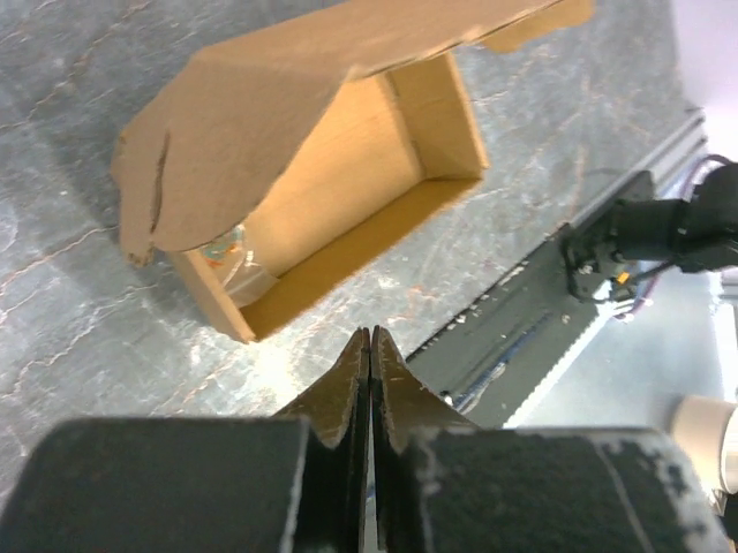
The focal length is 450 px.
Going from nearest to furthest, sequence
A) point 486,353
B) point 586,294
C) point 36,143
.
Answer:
point 36,143 → point 486,353 → point 586,294

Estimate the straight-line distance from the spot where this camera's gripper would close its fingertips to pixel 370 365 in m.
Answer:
0.041

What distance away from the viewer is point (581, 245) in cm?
44.0

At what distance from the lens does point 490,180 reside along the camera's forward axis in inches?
14.38

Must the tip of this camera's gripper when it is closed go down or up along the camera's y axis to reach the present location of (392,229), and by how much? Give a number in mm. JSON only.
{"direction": "up", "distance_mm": 48}

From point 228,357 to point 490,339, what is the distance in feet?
0.715

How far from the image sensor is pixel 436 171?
0.308m

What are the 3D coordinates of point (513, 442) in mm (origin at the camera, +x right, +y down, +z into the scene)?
(10, 12, 33)

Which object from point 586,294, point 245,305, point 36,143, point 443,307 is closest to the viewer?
point 36,143

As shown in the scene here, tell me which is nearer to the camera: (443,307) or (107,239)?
(107,239)

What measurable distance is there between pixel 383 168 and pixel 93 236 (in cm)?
17.2

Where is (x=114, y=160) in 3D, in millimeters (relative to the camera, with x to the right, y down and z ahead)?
(-119, -53, 203)

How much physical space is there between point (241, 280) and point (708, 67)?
67.7 cm

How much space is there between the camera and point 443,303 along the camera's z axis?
0.340 meters

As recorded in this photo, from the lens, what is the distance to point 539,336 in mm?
415

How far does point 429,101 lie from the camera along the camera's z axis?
0.281 metres

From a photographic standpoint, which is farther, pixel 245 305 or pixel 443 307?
pixel 443 307

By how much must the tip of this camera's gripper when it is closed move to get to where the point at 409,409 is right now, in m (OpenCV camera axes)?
(0.008, 0.004, -0.069)

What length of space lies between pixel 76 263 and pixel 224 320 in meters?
0.069

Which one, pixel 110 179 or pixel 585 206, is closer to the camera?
pixel 110 179

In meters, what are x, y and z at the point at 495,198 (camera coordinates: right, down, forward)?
(0.097, -0.065, 0.370)

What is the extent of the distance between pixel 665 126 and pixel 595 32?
0.631 feet

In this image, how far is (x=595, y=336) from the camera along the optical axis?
0.480 metres

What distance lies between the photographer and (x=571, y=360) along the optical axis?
0.452 meters

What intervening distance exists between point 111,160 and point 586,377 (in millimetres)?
462

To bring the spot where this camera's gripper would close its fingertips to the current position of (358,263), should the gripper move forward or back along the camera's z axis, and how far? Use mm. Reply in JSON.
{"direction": "forward", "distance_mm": 96}

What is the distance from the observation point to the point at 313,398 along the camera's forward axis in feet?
0.287
